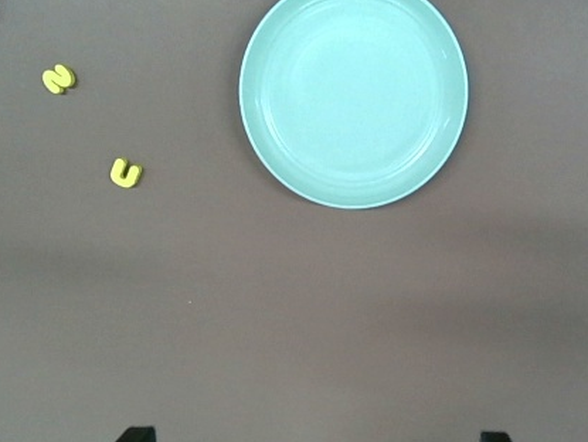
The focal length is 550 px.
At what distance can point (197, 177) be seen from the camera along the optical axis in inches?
21.04

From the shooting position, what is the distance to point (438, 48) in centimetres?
47.0

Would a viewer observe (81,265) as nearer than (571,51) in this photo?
No

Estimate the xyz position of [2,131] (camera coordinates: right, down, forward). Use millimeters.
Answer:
(-266, -82, 540)

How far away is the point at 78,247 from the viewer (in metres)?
0.564

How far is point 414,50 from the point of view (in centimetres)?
48.0

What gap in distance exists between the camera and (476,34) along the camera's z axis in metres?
0.476

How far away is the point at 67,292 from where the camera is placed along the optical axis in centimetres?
57.8

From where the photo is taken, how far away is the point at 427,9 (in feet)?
1.485

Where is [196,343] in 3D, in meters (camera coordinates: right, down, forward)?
(-0.100, 0.127, 0.580)

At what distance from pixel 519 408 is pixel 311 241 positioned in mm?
292

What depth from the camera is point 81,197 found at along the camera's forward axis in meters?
0.550

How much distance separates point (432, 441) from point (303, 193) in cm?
31.4

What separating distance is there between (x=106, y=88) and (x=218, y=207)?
0.145 meters

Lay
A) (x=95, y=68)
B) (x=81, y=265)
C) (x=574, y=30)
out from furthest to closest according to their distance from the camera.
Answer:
(x=81, y=265)
(x=95, y=68)
(x=574, y=30)

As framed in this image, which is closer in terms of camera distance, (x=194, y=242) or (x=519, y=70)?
(x=519, y=70)

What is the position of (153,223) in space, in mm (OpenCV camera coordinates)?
(-134, 2, 550)

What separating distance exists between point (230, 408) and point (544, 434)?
1.136ft

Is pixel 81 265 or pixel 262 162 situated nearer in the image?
pixel 262 162

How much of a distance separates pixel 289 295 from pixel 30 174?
0.270 metres

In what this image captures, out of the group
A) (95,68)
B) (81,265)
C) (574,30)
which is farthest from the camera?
(81,265)

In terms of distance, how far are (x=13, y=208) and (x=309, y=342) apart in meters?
0.315

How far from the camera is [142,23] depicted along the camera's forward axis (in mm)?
503
